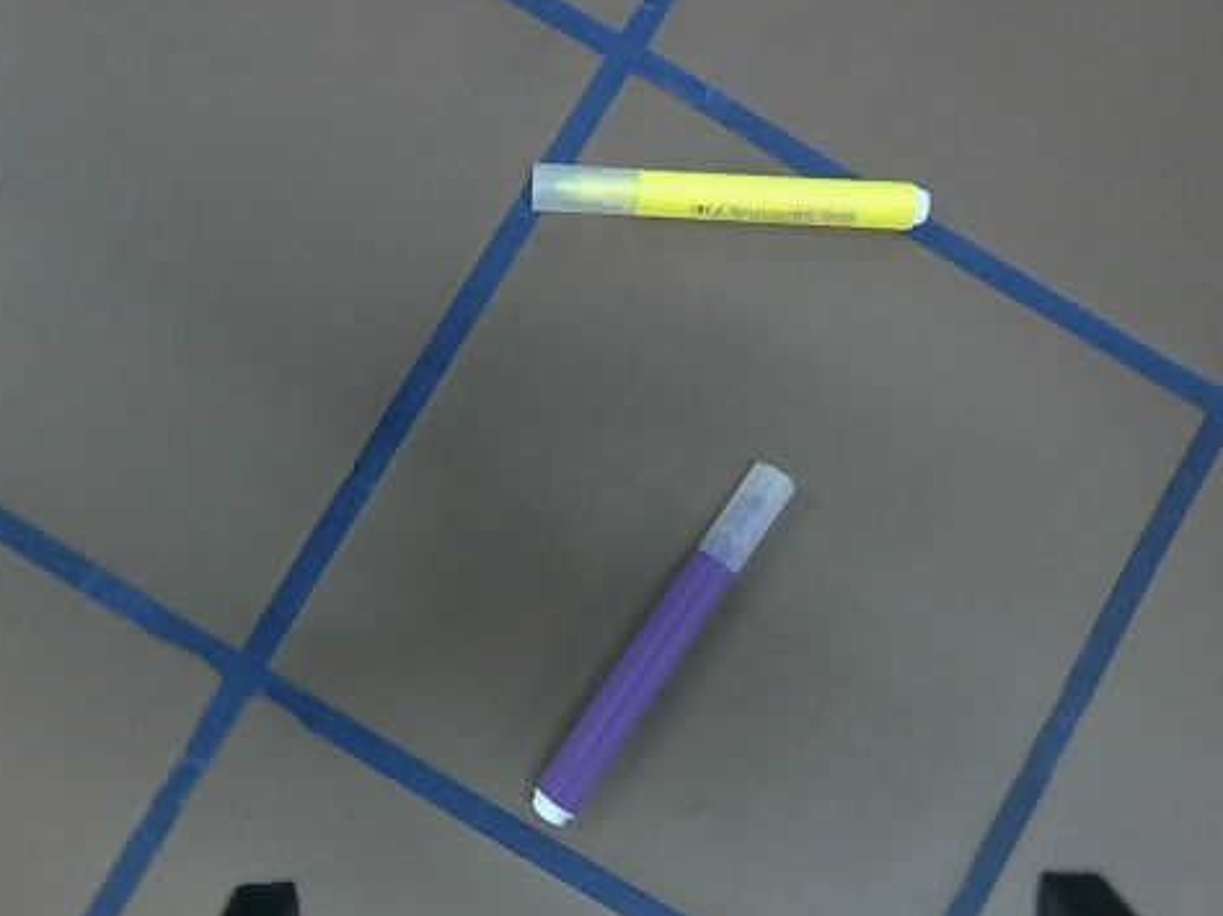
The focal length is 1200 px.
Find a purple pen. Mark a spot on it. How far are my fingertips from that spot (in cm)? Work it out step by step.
Where the fingertips would meet: at (661, 903), depth: about 16.0 cm
Purple pen: at (608, 720), depth: about 38.6 cm
Ahead = object depth - fingertip depth = 38.6 - 16.0 = 22.6 cm
Right of the fingertips: about 0.1 cm
Down from the fingertips: about 2.2 cm
Straight-line distance = sqrt(ahead^2 + right^2 + down^2) = sqrt(22.6^2 + 0.1^2 + 2.2^2) = 22.7 cm
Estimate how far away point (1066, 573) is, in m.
0.40
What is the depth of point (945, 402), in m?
0.41
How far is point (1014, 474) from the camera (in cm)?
40.5
